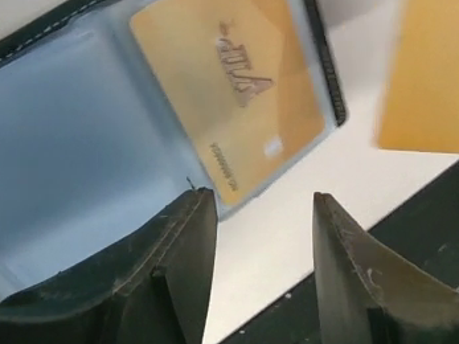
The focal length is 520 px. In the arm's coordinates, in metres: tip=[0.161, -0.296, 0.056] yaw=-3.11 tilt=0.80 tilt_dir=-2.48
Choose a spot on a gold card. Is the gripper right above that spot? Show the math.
Gold card: pixel (220, 43)
Going straight down, the gripper lands at: (188, 147)
Gap right in the picture ≈ 0.014 m
Gap up in the picture ≈ 0.035 m
Picture right, in the arm's axes = (cos(yaw), sin(yaw)) = (cos(-3.11), sin(-3.11)) = (-1.000, -0.032)
Picture up, in the arm's axes = (-sin(yaw), cos(yaw)) = (0.032, -1.000)
Move = gap right × picture right + gap up × picture up = 0.014 × (-1.000, -0.032) + 0.035 × (0.032, -1.000) = (-0.013, -0.035) m
New position = tip + move = (0.161, -0.296) + (-0.013, -0.035) = (0.148, -0.331) m
Length of the move = √((-0.013)² + (-0.035)²) = 0.037 m
Lined up (within 0.02 m)? 0.037 ≥ 0.02, so no
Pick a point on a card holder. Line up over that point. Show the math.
Card holder: pixel (181, 77)
Going straight down, the gripper lands at: (188, 147)
Gap right in the picture ≈ 0.000 m
Gap up in the picture ≈ 0.026 m
Picture right, in the arm's axes = (cos(yaw), sin(yaw)) = (cos(-3.11), sin(-3.11)) = (-1.000, -0.032)
Picture up, in the arm's axes = (-sin(yaw), cos(yaw)) = (0.032, -1.000)
Move = gap right × picture right + gap up × picture up = 0.000 × (-1.000, -0.032) + 0.026 × (0.032, -1.000) = (0.001, -0.026) m
New position = tip + move = (0.161, -0.296) + (0.001, -0.026) = (0.162, -0.322) m
Length of the move = √(0.001² + (-0.026)²) = 0.026 m
Lined up before moving (within 0.02 m)? 0.026 ≥ 0.02, so no
